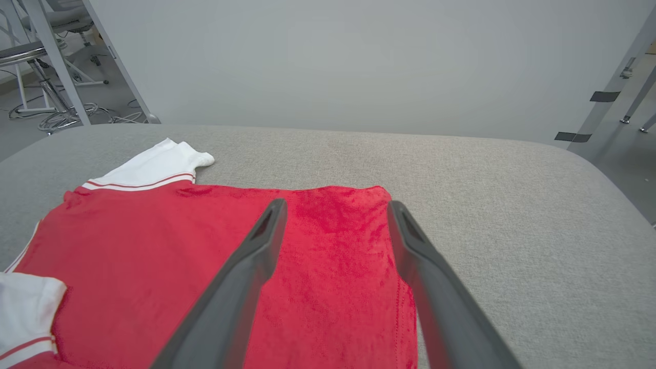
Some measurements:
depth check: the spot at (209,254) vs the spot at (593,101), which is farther The spot at (593,101).
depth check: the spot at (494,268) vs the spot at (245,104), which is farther The spot at (245,104).
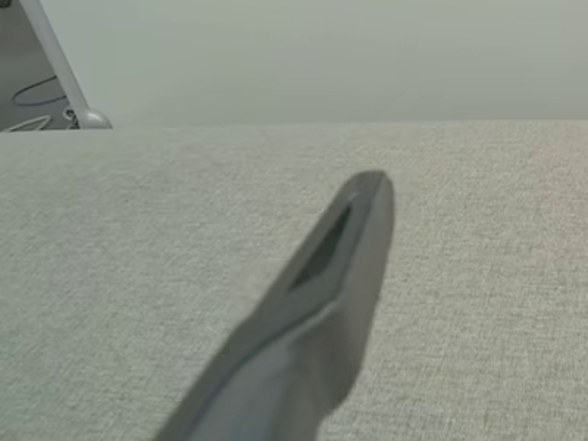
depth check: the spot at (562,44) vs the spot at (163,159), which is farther The spot at (562,44).
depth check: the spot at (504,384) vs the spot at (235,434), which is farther The spot at (504,384).
